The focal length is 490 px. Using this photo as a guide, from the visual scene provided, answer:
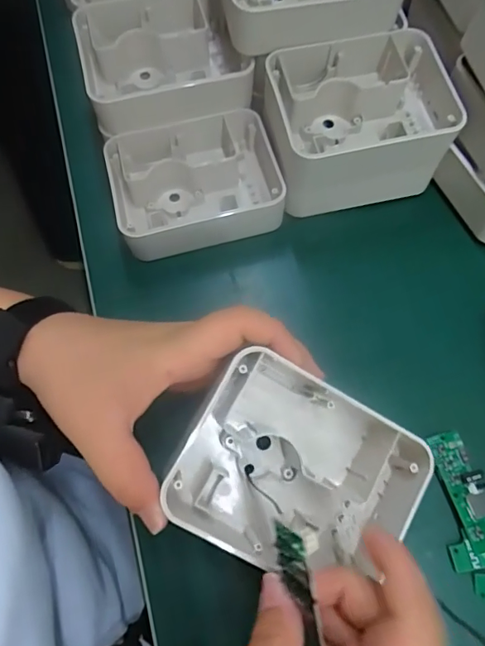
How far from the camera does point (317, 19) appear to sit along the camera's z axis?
336 millimetres

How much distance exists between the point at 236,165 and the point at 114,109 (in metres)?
0.103

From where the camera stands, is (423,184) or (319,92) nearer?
(319,92)

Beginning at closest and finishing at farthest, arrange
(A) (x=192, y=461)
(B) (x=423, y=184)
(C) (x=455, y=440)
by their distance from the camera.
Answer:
(A) (x=192, y=461) → (C) (x=455, y=440) → (B) (x=423, y=184)

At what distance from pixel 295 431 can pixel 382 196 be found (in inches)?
8.21

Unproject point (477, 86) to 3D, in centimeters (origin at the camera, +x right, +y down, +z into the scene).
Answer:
(16.8, -16.8, 33.6)

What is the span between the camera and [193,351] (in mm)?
255

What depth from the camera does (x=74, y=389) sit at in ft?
0.809

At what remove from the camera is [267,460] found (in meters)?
0.290

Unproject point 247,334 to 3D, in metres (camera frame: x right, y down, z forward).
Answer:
(0.003, 0.006, 0.259)

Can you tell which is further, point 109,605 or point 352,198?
point 352,198

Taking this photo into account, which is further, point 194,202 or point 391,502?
point 194,202

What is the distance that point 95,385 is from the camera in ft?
0.806

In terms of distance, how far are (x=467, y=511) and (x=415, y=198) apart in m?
0.238

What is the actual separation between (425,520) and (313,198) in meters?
0.238

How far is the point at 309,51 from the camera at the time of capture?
0.349 metres

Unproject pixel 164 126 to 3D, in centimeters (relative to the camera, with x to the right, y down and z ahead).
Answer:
(-6.2, -15.7, 38.4)

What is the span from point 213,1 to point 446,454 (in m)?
0.388

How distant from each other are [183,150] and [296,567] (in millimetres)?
324

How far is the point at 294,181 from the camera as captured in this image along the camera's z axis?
0.362 meters

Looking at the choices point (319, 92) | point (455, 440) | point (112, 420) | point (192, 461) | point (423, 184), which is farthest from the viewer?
point (423, 184)

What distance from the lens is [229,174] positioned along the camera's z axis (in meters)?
0.401

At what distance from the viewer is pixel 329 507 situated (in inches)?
11.55
